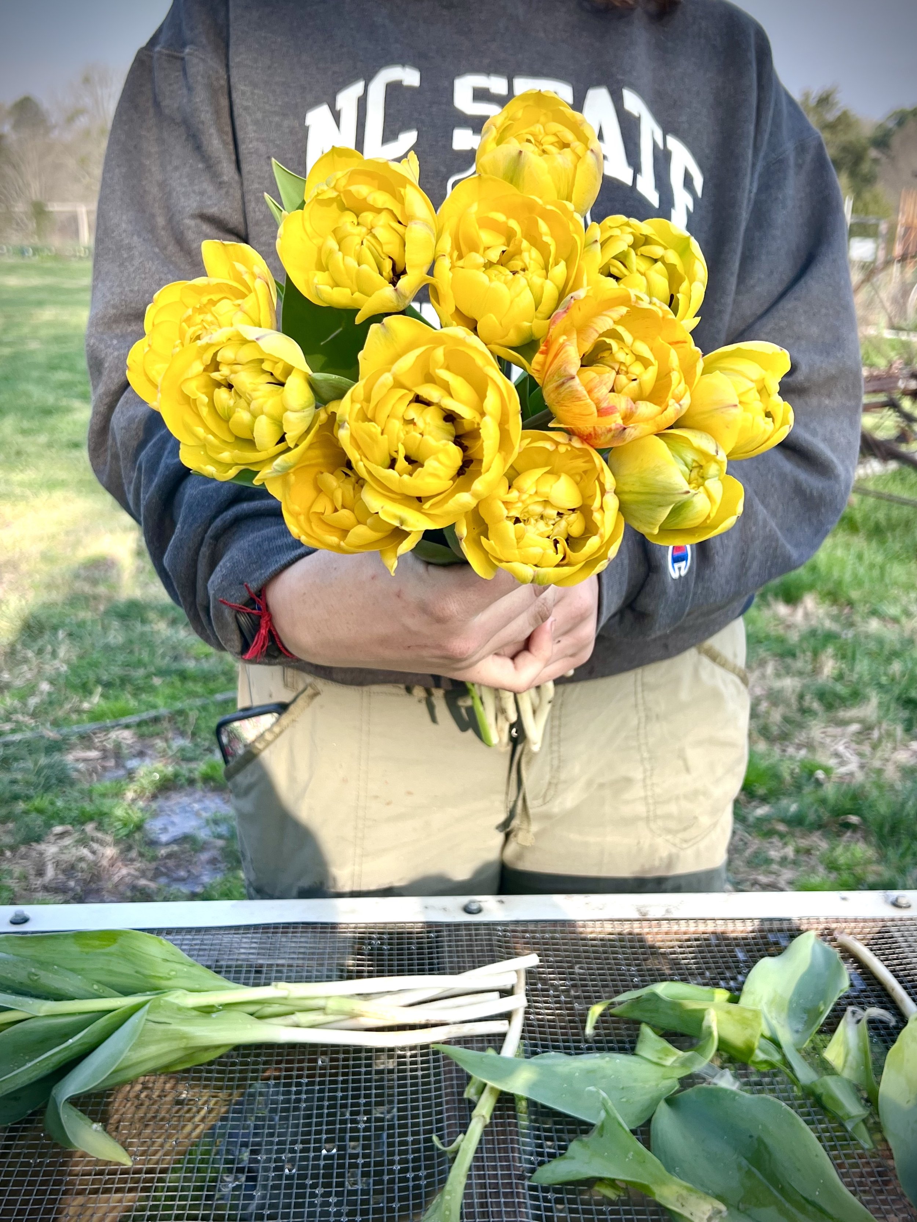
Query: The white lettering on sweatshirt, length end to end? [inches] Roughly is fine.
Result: 11 inches
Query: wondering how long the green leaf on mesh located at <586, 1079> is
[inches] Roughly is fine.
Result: 6 inches
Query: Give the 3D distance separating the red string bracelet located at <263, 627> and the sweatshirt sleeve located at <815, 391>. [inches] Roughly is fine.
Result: 18 inches
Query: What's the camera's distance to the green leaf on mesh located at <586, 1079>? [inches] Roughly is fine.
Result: 29 inches
